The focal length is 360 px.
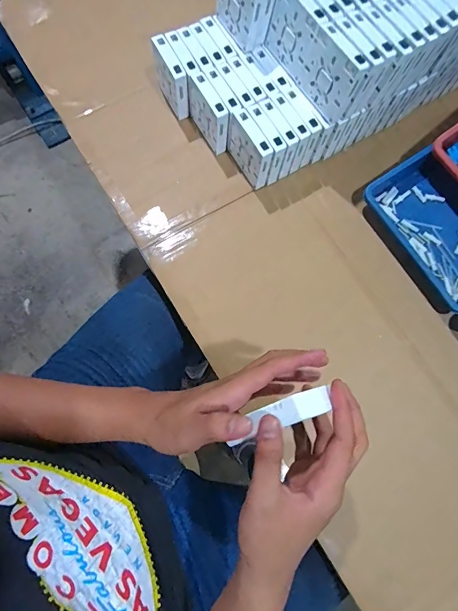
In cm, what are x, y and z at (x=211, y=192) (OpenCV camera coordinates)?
(-2.9, -18.3, 58.7)

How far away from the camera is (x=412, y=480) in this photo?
0.478m

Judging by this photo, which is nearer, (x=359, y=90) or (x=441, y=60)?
(x=359, y=90)

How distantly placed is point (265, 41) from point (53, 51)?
44.4 cm

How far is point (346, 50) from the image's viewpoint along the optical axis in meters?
0.461

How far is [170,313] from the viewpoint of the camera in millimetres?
581

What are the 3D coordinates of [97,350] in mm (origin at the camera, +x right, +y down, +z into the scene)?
(-184, 63, 505)

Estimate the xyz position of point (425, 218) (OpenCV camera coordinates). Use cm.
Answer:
(31.4, -13.9, 57.7)

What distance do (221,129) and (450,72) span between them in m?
0.389

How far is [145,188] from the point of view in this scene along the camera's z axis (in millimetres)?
594

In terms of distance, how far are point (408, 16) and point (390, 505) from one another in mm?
644

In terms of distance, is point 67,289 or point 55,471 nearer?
point 55,471

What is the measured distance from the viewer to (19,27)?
678mm

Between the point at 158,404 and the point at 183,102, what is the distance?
1.629 ft

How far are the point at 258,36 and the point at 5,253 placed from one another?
3.822ft

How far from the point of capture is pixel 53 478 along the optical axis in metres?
0.321

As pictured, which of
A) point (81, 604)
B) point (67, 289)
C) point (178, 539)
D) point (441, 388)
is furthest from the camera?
point (67, 289)

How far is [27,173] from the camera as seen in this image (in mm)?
1410

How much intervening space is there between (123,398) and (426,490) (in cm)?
41.1

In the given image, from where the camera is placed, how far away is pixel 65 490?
31.9 cm

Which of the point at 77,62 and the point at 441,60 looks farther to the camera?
the point at 77,62

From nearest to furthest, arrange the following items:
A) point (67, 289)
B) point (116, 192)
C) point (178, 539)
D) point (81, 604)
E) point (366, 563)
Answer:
point (81, 604)
point (178, 539)
point (366, 563)
point (116, 192)
point (67, 289)

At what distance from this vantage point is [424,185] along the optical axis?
1.900 feet
